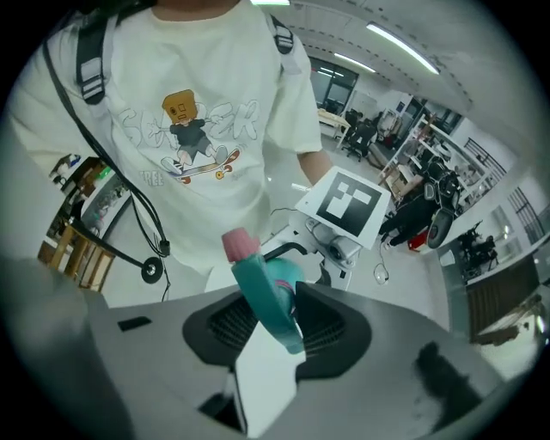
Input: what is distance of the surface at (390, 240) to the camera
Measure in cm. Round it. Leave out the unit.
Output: 185
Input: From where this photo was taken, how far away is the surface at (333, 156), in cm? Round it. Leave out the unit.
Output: 316
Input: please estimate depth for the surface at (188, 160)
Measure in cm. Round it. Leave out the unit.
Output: 19
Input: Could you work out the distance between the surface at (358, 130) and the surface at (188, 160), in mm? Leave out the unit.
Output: 4489
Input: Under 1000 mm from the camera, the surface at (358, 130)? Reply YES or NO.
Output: NO
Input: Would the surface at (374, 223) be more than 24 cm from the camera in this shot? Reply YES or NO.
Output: NO
